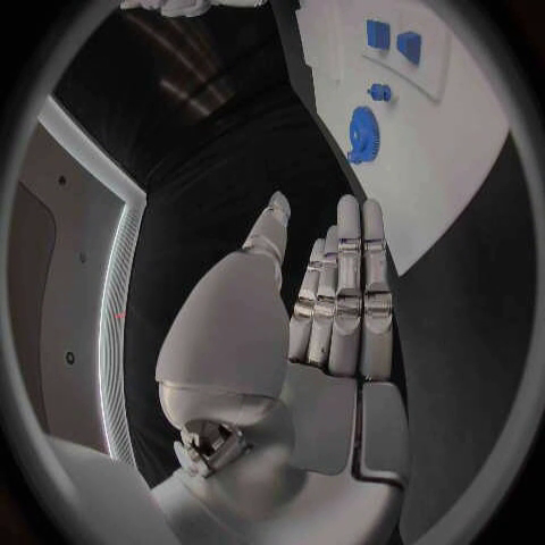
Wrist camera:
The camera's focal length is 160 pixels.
Q: distance between point 239,110 and point 169,186?
A: 1.09 m
B: 0.63 m
A
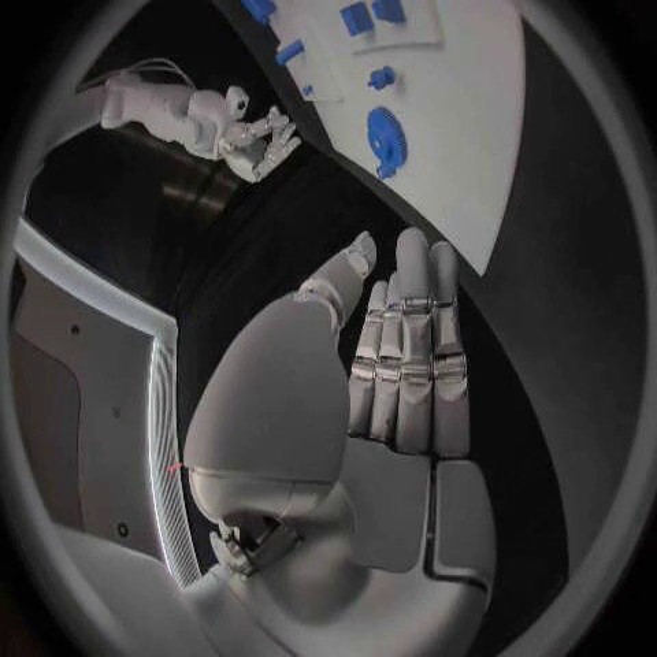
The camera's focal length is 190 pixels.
Q: distance between point 238,215 and point 204,188?
A: 0.29 m
B: 0.41 m
C: 0.83 m
D: 0.58 m
B
